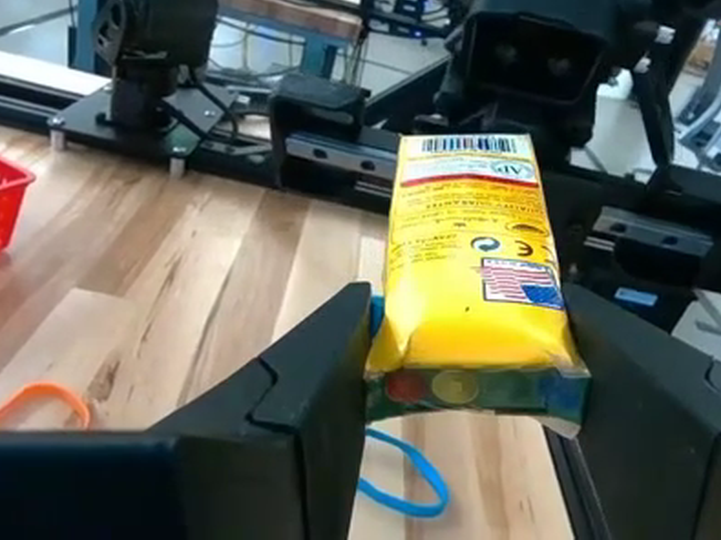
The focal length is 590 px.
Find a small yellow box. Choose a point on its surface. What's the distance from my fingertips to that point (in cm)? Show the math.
Where the fingertips would meet: pixel (462, 319), depth ≈ 11.0 cm
Small yellow box: pixel (475, 274), depth ≈ 10.0 cm
Forward = object depth − fingertip depth = 10.0 − 11.0 = -1.0 cm
Right of the fingertips ≈ 0.1 cm
Down from the fingertips ≈ -0.9 cm
Straight-line distance = √(forward² + right² + down²) = √((-1.0)² + 0.1² + (-0.9)²) = 1.3 cm
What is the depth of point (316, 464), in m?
0.069
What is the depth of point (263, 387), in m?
0.067
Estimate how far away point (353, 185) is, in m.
0.258
